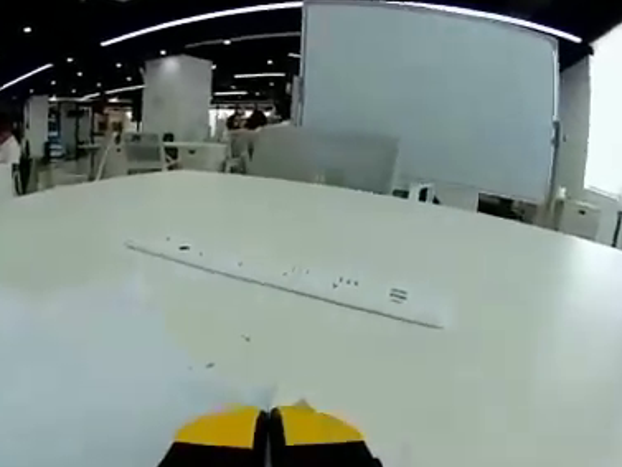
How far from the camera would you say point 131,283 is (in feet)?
0.792

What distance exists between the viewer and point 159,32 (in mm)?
4066

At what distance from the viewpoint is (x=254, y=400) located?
0.144 meters

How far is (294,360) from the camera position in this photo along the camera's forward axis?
178mm

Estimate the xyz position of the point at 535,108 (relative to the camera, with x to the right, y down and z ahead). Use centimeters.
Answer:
(76.9, -42.7, 94.1)

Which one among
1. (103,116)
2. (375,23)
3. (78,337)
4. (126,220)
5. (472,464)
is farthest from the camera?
(103,116)

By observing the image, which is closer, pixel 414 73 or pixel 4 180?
pixel 414 73

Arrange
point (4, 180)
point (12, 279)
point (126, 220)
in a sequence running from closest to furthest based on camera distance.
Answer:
point (12, 279), point (126, 220), point (4, 180)

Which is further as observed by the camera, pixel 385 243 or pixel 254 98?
pixel 254 98

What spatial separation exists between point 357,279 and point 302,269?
0.160ft

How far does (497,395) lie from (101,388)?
0.204m

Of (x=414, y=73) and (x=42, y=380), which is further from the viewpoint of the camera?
(x=414, y=73)

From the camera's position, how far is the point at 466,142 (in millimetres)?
1028

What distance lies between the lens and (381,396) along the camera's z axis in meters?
0.155

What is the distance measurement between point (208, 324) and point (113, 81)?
211.40 inches

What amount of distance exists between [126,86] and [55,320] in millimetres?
5271

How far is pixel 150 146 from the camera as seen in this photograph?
10.145 ft

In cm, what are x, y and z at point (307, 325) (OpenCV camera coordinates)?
(-0.1, 5.8, 21.5)

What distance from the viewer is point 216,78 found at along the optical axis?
4.541m

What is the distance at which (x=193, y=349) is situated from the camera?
0.575ft

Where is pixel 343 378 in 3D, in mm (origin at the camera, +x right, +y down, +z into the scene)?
(18, 74, 167)

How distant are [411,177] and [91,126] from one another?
488.8 centimetres

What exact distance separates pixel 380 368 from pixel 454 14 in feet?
3.888
